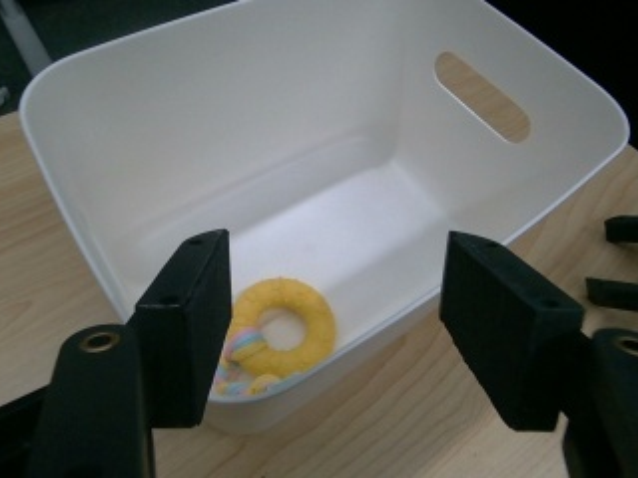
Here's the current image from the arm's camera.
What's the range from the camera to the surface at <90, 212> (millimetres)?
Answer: Estimated at 236 millimetres.
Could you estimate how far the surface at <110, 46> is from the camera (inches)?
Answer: That's 7.7 inches.
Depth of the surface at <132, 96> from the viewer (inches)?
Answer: Roughly 8.8 inches.
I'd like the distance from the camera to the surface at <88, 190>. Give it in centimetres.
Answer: It's 23.3 centimetres away.
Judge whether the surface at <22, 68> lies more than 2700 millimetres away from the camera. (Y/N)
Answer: N.
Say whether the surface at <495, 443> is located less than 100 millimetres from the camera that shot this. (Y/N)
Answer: N.
